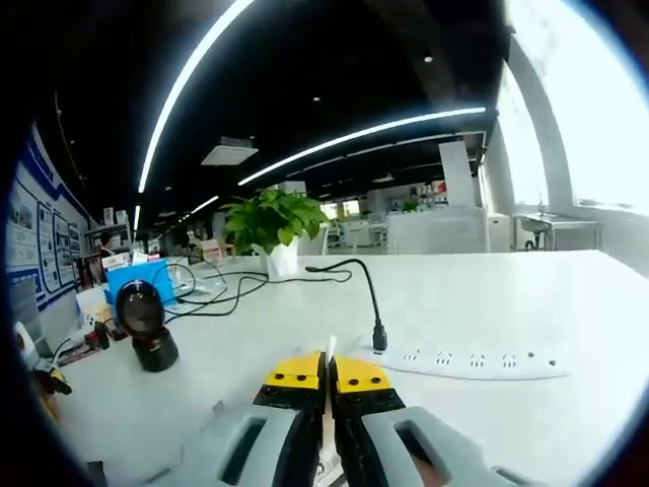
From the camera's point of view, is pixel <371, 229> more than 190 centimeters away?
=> yes
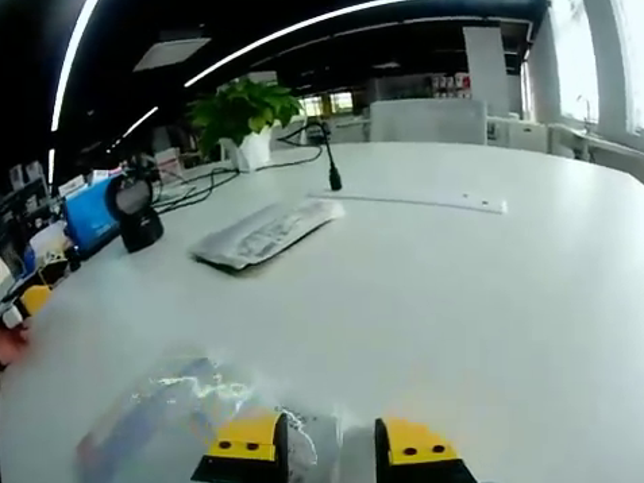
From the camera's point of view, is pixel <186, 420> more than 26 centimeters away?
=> no
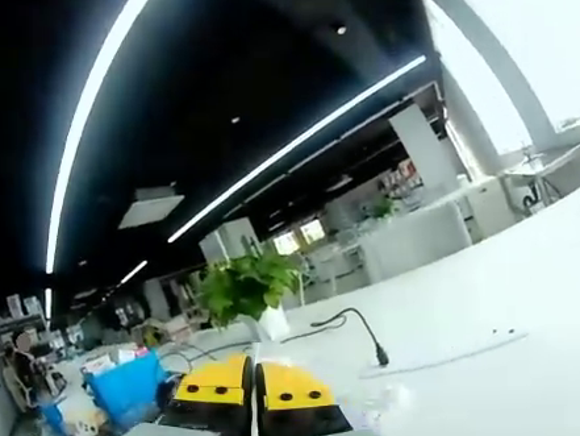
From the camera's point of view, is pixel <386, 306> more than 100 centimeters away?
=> no
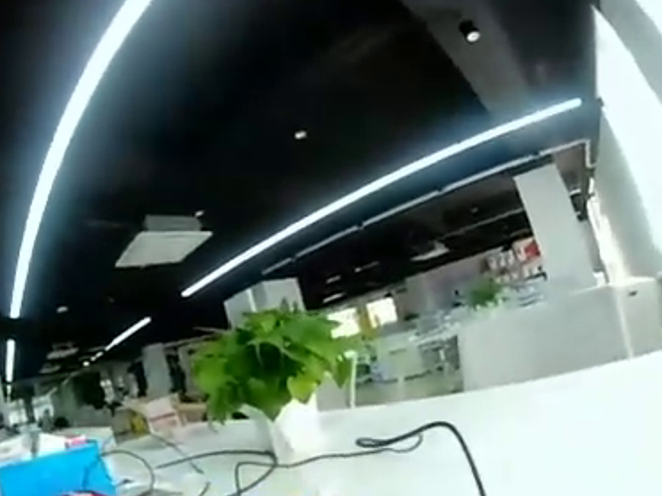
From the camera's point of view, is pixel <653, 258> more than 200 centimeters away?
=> yes
